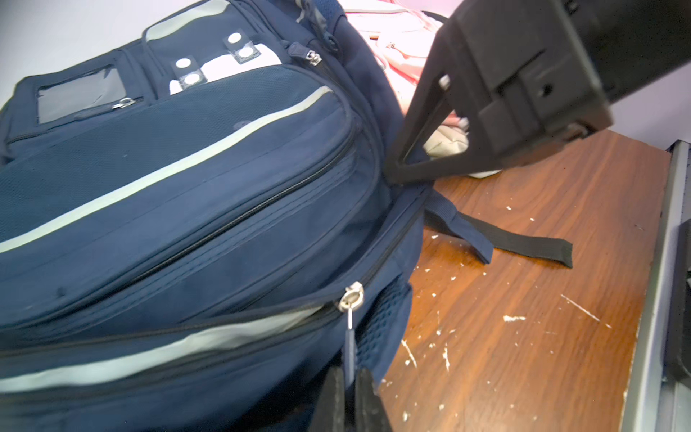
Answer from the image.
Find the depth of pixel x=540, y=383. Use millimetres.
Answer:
163 mm
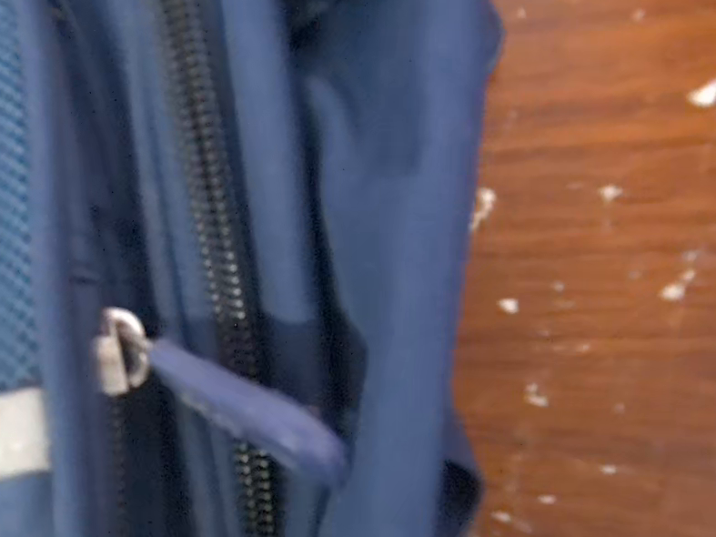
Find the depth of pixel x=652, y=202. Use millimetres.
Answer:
137 mm
